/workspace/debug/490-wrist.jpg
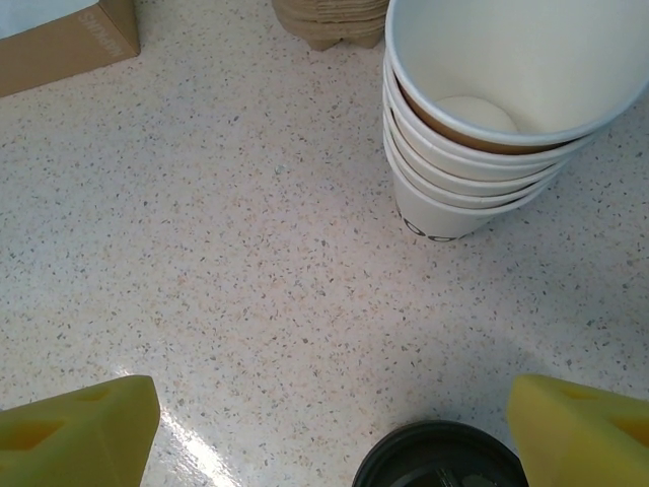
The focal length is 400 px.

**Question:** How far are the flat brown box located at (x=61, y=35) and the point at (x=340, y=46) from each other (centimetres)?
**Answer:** Approximately 23.3 cm.

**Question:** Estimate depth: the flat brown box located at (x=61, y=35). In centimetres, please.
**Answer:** Approximately 32.6 cm.

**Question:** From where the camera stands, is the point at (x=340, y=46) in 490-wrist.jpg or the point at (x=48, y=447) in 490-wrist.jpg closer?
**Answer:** The point at (x=48, y=447) in 490-wrist.jpg.

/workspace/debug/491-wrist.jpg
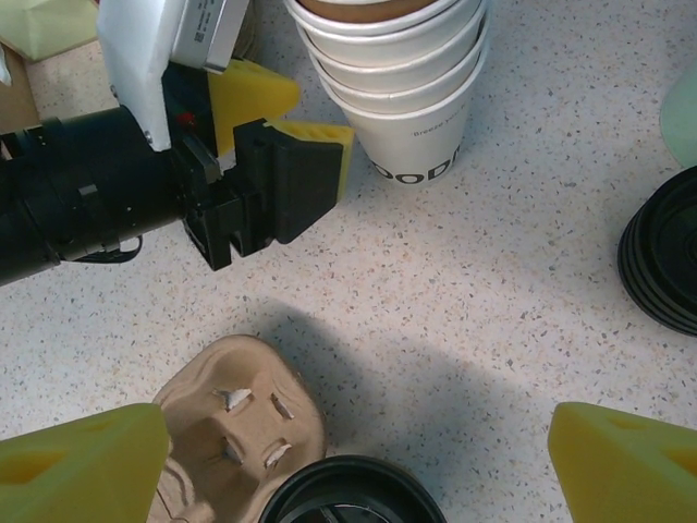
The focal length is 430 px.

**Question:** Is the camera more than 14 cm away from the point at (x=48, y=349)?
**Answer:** Yes.

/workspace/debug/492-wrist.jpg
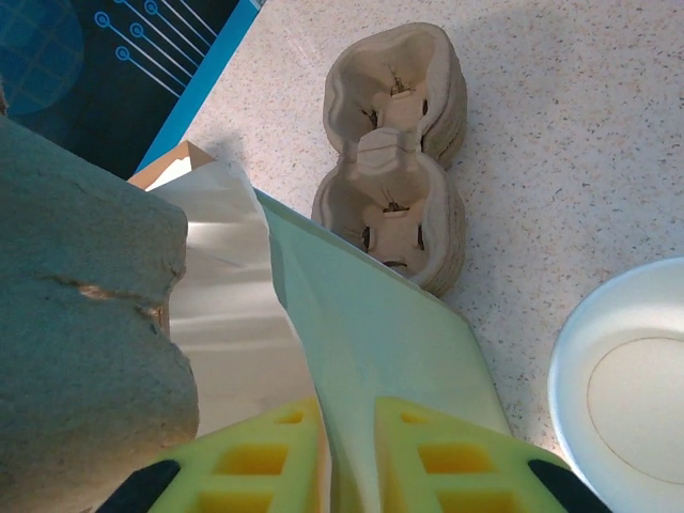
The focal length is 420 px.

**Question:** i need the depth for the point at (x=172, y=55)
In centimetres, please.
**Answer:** Approximately 60.8 cm.

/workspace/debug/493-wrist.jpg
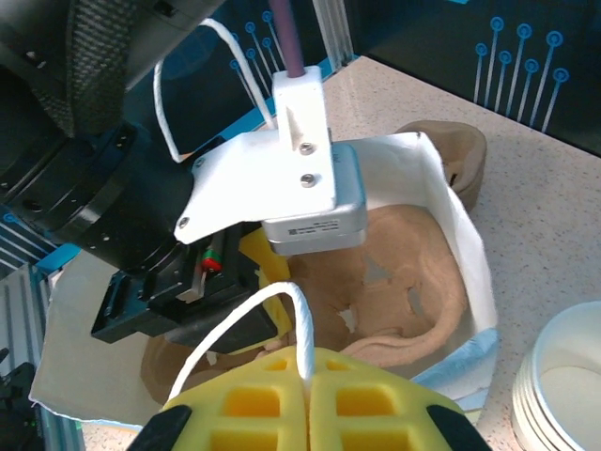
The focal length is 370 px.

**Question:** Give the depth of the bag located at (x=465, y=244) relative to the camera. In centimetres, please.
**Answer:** Approximately 16.5 cm.

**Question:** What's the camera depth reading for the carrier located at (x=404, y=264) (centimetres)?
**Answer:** Approximately 25.1 cm.

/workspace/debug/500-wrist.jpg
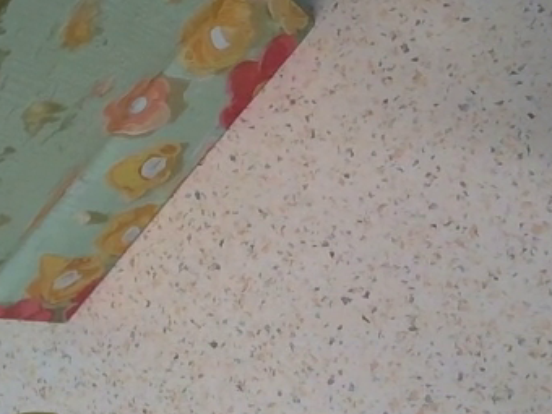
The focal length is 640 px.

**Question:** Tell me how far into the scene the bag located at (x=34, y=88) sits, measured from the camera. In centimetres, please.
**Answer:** Approximately 23.6 cm.

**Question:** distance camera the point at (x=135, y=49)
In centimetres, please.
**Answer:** Approximately 25.3 cm.

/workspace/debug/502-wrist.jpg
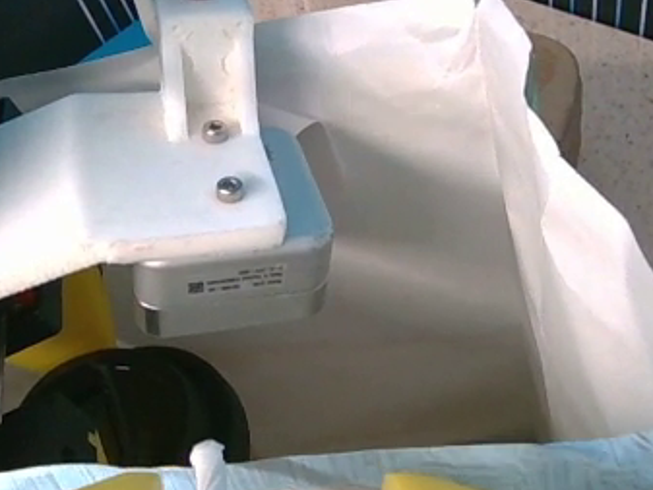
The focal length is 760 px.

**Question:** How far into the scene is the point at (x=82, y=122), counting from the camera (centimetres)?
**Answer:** Approximately 16.2 cm.

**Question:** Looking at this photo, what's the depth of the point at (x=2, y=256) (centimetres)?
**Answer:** Approximately 14.1 cm.

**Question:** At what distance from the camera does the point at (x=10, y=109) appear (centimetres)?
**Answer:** Approximately 18.9 cm.

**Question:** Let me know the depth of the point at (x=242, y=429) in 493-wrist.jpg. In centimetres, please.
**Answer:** Approximately 5.7 cm.

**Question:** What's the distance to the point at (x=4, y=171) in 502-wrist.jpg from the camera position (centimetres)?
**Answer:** Approximately 15.9 cm.

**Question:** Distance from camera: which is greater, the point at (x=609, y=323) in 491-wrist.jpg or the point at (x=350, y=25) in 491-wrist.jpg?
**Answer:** The point at (x=609, y=323) in 491-wrist.jpg.

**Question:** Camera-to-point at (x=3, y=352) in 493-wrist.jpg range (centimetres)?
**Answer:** Approximately 52.6 cm.

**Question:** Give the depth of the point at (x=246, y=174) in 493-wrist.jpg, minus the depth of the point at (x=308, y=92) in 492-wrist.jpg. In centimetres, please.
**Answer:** -34.3 cm.

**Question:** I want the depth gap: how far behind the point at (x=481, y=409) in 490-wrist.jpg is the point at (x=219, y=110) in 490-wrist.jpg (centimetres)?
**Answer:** Approximately 7.9 cm.

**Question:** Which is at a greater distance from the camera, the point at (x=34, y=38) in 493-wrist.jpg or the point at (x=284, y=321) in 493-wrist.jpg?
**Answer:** The point at (x=284, y=321) in 493-wrist.jpg.

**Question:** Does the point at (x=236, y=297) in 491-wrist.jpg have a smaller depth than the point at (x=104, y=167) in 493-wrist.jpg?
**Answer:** No.

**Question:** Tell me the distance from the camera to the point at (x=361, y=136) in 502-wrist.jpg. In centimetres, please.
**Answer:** Approximately 19.5 cm.

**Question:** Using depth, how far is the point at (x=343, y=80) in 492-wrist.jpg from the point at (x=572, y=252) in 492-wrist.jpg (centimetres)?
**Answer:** Approximately 22.4 cm.

